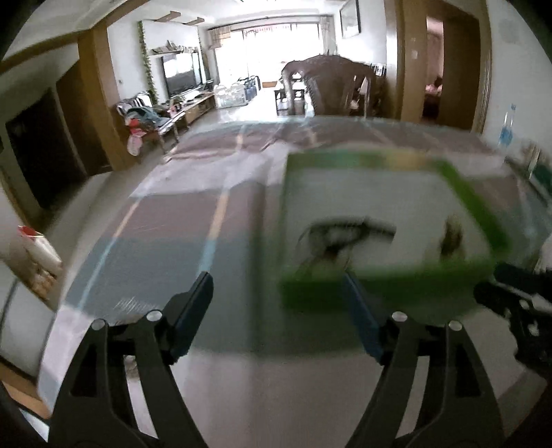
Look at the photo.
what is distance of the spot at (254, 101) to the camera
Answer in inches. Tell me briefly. Roughly 173.6 in from the viewpoint.
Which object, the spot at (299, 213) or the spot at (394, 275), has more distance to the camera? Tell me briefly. The spot at (299, 213) is the farther one.
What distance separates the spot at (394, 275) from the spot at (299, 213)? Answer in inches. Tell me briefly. Around 6.1 in.
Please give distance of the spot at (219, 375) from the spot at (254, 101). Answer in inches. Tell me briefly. approx 203.5 in
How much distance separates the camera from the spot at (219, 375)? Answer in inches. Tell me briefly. Its depth is about 6.0 in.
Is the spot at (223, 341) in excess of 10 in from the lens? Nope.
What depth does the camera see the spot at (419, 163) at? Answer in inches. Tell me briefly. The depth is 11.0 in.
